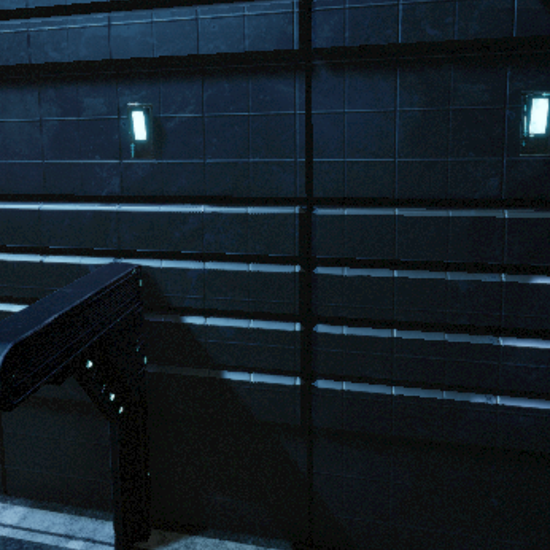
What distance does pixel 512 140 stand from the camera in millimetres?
7410

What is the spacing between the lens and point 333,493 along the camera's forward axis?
9.40m

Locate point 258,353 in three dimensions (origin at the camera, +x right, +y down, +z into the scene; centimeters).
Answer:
(-31, 123, 868)

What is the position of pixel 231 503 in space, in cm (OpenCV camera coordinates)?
(-83, 394, 978)

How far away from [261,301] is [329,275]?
1185 mm

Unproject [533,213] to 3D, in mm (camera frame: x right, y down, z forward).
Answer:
(3641, -924, 7506)

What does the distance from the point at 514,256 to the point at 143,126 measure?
600cm

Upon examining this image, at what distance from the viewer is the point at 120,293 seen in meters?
7.88

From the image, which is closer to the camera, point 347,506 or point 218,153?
point 218,153

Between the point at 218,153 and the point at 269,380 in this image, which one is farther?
the point at 269,380

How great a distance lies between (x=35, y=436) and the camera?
10095 millimetres

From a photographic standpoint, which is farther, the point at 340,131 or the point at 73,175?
the point at 73,175

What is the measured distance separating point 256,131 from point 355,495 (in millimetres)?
6254

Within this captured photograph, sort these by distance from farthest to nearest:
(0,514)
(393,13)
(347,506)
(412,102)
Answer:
(0,514) → (347,506) → (412,102) → (393,13)

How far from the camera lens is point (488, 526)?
29.9 feet

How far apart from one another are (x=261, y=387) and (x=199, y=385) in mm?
1072

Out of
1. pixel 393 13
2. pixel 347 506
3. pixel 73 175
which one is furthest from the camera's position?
pixel 347 506

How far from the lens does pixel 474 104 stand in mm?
7334

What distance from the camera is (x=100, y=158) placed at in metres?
8.38

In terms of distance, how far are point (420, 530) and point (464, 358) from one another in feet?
10.2

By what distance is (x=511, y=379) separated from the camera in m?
8.18

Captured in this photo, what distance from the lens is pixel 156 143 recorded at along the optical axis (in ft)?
26.8

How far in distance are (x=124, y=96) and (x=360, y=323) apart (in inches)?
212
